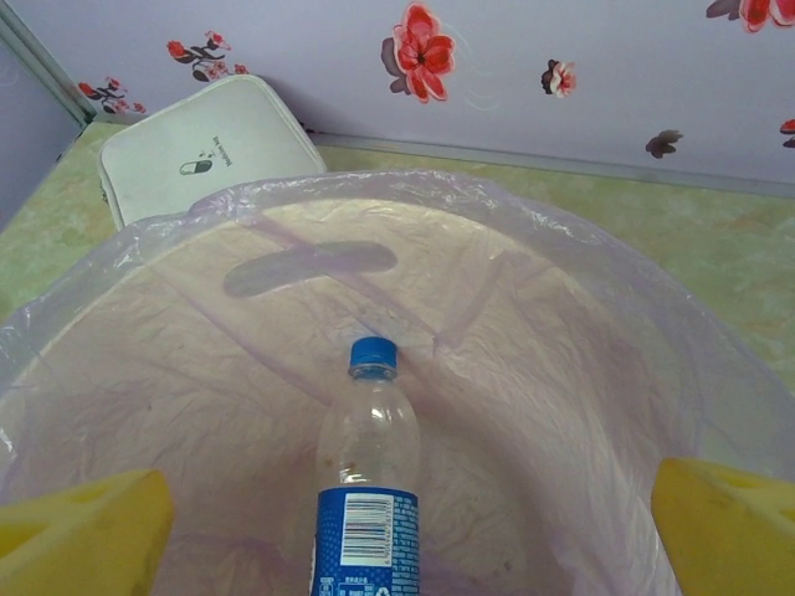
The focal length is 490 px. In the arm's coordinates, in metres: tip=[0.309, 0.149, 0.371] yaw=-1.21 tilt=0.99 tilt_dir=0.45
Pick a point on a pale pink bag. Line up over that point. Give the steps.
Pale pink bag: pixel (596, 323)
Where the gripper would land: (475, 570)
Offset right in the image ≈ 0.063 m
Offset up in the image ≈ 0.070 m
Image right, in the arm's axes = (cos(yaw), sin(yaw)) = (cos(-1.21), sin(-1.21)) = (0.353, -0.936)
Image up, in the arm's axes = (-sin(yaw), cos(yaw)) = (0.936, 0.353)
Move = offset right × image right + offset up × image up = 0.063 × (0.353, -0.936) + 0.070 × (0.936, 0.353) = (0.088, -0.034) m
New position = tip + move = (0.309, 0.149) + (0.088, -0.034) = (0.397, 0.115) m
Distance to move = √(0.088² + (-0.034)²) = 0.094 m
Lined up before moving (within 0.02 m)? 0.094 ≥ 0.02, so no
